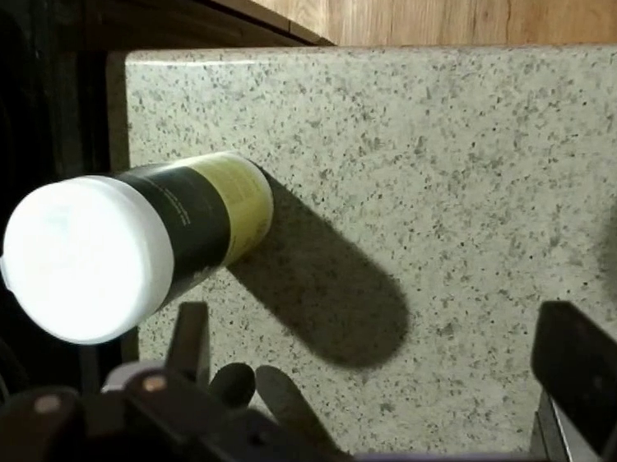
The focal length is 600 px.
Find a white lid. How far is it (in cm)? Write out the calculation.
Position in the image: (85, 262)
Opposite edges: (37, 189), (135, 325)
Size in the image = √((135 - 37)² + (325 - 189)²) = 168 px
Actual size ≈ 8.2 cm
Depth = focal length × actual size / size in the image = 600 × 8.2 / 168 = 29.3 cm
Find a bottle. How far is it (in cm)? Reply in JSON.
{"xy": [118, 237], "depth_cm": 28.8}
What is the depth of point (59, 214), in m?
0.29
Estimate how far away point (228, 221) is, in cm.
38.5
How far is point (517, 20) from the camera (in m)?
1.14
